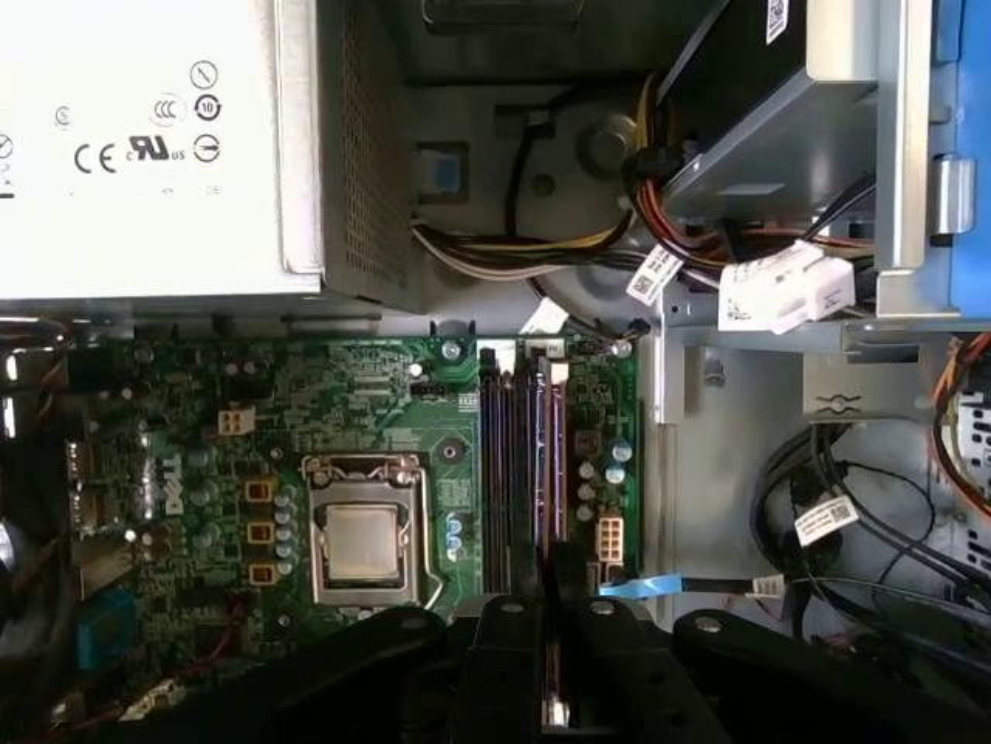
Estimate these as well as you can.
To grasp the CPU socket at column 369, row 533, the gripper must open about 5.0 cm.
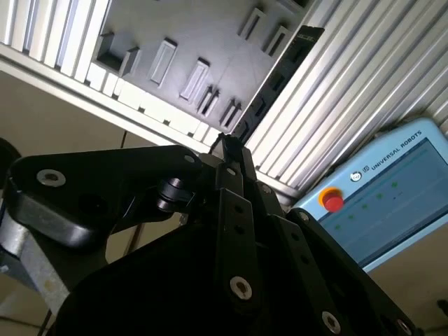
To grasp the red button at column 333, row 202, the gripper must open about 2.8 cm.
